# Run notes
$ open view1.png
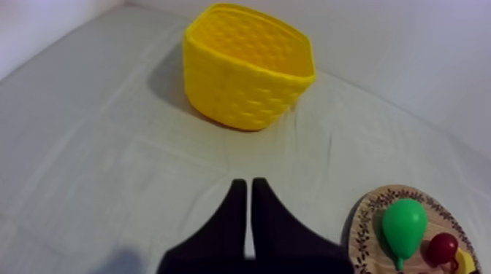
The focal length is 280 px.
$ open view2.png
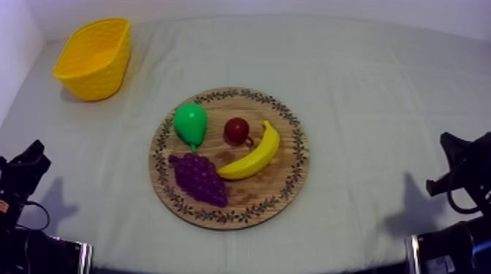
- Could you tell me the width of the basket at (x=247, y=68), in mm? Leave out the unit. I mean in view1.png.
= 177
